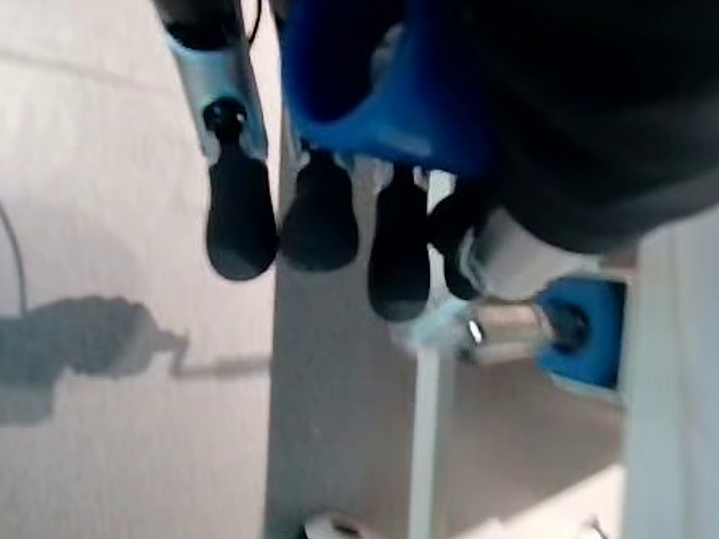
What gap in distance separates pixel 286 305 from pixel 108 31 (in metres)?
0.322

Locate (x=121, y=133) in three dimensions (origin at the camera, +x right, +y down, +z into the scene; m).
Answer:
(-0.232, -0.130, 0.524)

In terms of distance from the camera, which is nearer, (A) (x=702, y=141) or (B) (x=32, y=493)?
(A) (x=702, y=141)

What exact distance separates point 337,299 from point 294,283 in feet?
0.220

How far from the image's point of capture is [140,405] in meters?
0.518

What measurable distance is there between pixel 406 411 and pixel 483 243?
0.663 m

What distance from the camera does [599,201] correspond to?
0.073m

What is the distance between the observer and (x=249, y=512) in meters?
0.581

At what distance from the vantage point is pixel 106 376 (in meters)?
0.502

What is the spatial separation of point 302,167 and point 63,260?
0.434 meters

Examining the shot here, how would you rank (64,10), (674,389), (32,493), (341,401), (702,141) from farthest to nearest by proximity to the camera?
(341,401) > (64,10) > (32,493) > (674,389) > (702,141)

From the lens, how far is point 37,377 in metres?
0.470

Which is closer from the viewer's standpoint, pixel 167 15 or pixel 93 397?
pixel 167 15

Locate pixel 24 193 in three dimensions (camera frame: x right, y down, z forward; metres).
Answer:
(-0.296, -0.065, 0.474)

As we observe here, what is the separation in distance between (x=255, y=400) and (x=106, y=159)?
297 mm

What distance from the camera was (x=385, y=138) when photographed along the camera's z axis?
8.4 cm

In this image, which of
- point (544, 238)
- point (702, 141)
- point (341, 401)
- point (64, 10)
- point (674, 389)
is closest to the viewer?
point (702, 141)

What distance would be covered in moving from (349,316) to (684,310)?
19.07 inches

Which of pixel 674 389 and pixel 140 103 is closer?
pixel 674 389

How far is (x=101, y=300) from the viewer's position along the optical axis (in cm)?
50.5

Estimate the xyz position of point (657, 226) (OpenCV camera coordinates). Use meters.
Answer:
(0.048, -0.007, 0.081)

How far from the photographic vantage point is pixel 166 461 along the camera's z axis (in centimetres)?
52.9

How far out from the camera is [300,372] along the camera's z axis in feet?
2.065
